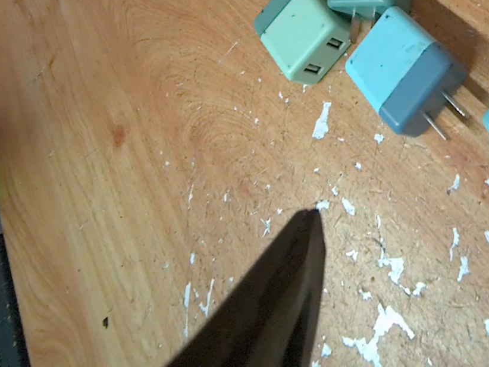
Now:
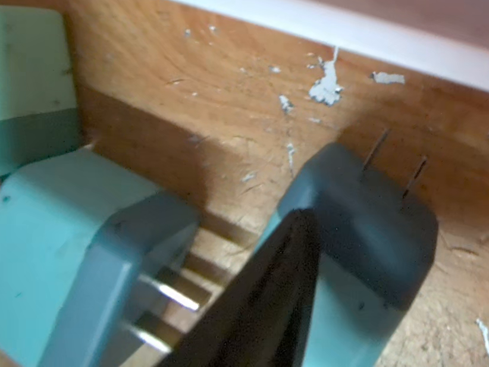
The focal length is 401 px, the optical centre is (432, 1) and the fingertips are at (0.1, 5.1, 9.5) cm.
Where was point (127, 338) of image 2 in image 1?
[423, 118]
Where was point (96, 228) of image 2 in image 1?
[429, 43]
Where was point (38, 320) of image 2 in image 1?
[387, 82]
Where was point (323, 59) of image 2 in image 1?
out of view
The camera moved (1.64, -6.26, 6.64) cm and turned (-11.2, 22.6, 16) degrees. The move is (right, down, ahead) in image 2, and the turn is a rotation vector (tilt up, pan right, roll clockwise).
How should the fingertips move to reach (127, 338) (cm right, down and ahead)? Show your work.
Same point in image 1: (423, 118)
Lens distortion: small
Without the rotation = (423, 118) rotated by (11.2, -22.6, -16) degrees = (284, 63)
Parallax in y = 63 − 338 = -275 px
Pixels from centre = 63 − 1 = 62 px
Depth = (focal length × move down − pixels from centre × move ahead) ÷ parallax = (401 × (-6.26) − 62 × 6.64) ÷ (-275) = (-2510.26 − 411.68) ÷ (-275) = -2921.94 ÷ (-275) = 10.6 cm
Right of the camera ≈ -8.1 cm
Down from the camera ≈ 8.4 cm
From the fingertips = (right, down, depth) − fingertips = (-8.1, 8.4, 10.6) − (0.1, 5.1, 9.5) = (-8.2, 3.3, 1.1) cm
Would closing now pinch that exact spot? no
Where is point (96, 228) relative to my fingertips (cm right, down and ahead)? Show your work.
Same point in image 1: (429, 43)
Lens distortion: small
Without the rotation = (429, 43) rotated by (11.2, -22.6, -16) degrees = (265, -13)
Parallax in y = -13 − 228 = -241 px
Pixels from centre = -13 − 1 = -14 px
Depth = (focal length × move down − pixels from centre × move ahead) ÷ parallax = (401 × (-6.26) − (-14) × 6.64) ÷ (-241) = (-2510.26 − (-92.96)) ÷ (-241) = -2417.3 ÷ (-241) = 10.0 cm
Right of the camera ≈ -8.4 cm
Down from the camera ≈ 5.3 cm
From the fingertips = (right, down, depth) − fingertips = (-8.4, 5.3, 10.0) − (0.1, 5.1, 9.5) = (-8.5, 0.2, 0.5) cm
Would closing now pinch that exact spot? no
